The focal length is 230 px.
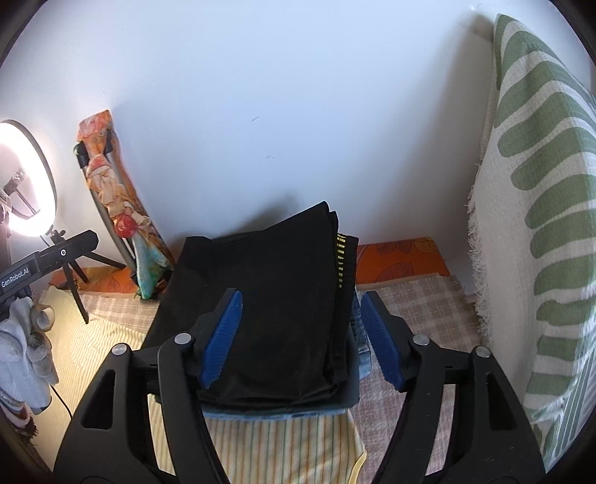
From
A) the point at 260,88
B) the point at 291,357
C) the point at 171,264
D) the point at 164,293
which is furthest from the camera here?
the point at 171,264

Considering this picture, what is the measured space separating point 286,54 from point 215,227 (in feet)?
0.921

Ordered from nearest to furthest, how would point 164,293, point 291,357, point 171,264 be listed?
point 291,357 → point 164,293 → point 171,264

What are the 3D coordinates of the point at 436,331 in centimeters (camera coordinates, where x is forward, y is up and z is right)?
(26.0, -13.1, 19.3)

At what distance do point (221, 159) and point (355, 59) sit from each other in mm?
219

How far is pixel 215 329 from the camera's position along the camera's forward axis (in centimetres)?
8.1

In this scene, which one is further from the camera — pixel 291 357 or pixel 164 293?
pixel 164 293

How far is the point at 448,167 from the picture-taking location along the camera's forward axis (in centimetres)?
31.0

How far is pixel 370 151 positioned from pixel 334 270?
0.594 ft

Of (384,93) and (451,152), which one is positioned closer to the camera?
(384,93)

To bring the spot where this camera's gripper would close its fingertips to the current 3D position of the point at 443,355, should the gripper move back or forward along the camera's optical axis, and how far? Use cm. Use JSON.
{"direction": "back", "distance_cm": 6.8}

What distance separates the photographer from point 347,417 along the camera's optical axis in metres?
0.199

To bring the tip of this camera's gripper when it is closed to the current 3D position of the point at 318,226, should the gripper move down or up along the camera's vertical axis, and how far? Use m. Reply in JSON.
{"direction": "up", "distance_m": 0.049}

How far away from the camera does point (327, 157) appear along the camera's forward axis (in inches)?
11.71

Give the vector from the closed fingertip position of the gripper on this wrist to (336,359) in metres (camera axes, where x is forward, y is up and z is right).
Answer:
(0.033, -0.060, 0.029)

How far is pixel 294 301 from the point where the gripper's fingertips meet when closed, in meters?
0.087

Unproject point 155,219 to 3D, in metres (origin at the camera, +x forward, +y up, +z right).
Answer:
(0.345, 0.032, -0.249)

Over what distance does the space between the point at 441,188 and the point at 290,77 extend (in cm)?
30.0

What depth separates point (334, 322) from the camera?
7.37 inches

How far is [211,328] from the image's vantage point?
8.1 cm

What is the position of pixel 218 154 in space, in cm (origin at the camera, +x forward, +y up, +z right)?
(28.3, 11.3, -10.7)

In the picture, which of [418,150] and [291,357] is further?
[418,150]

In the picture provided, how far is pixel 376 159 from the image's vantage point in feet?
0.988

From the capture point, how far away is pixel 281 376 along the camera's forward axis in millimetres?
166

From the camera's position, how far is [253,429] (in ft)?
0.651

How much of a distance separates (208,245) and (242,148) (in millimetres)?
155

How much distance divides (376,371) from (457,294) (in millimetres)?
184
